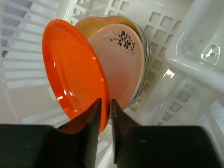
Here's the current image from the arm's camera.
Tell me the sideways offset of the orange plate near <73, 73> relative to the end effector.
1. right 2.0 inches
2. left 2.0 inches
2
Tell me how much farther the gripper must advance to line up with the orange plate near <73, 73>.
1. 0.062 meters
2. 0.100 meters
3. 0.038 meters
1
